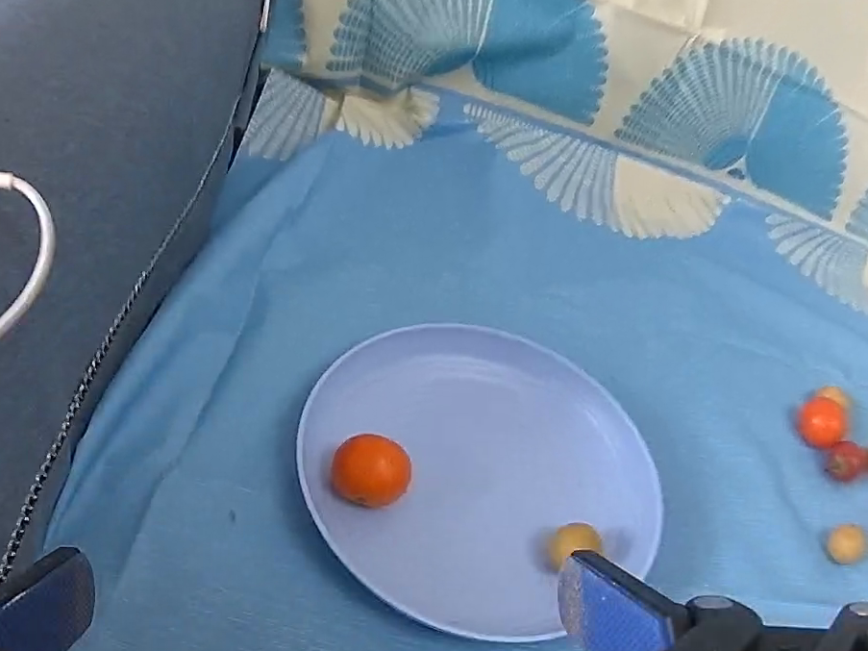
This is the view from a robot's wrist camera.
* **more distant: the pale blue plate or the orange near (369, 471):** pale blue plate
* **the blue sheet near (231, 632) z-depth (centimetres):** 29.5
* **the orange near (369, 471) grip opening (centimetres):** 3.8
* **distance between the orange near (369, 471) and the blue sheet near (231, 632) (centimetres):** 9.7
